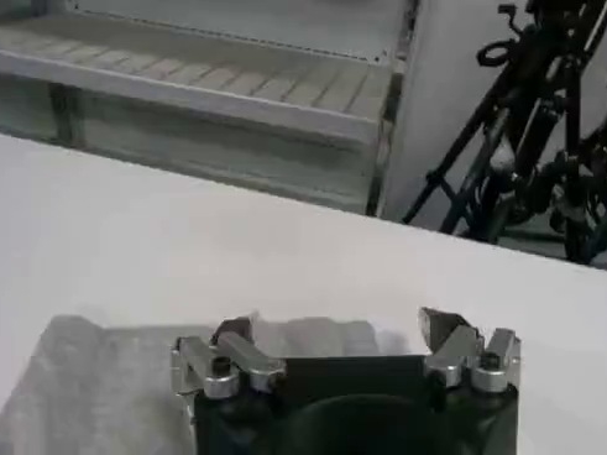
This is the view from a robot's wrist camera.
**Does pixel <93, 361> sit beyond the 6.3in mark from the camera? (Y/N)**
Y

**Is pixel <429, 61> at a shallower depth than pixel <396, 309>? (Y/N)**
N

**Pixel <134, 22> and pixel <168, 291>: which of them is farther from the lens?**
Pixel <134, 22>

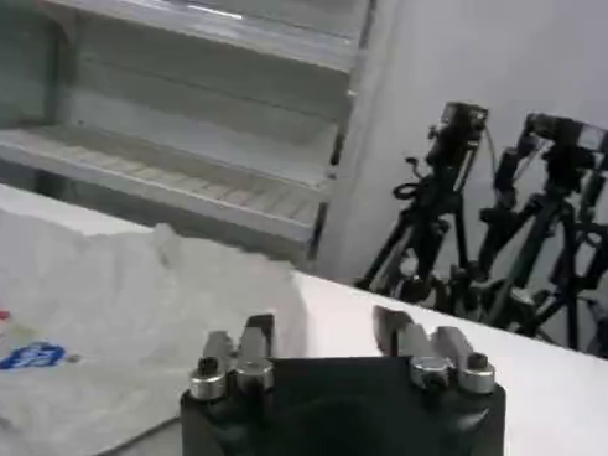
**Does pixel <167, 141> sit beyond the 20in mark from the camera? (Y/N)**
Y

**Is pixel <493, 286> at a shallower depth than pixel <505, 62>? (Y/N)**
Y

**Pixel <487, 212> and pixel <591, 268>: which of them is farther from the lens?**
Pixel <591, 268>

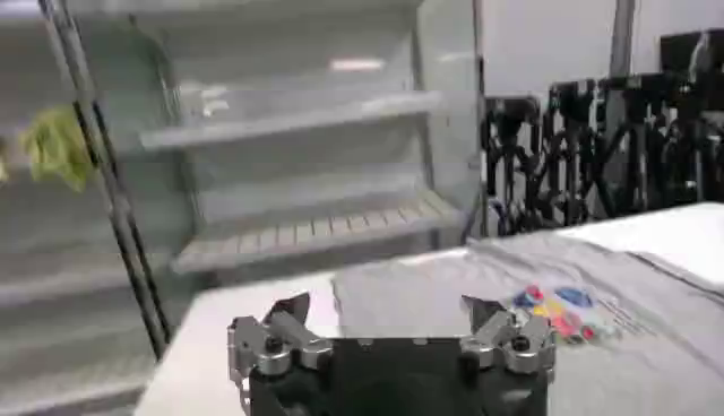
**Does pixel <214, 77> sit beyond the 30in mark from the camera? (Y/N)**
Y

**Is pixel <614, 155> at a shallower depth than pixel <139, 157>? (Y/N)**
N

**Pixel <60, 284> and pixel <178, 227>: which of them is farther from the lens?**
Pixel <178, 227>

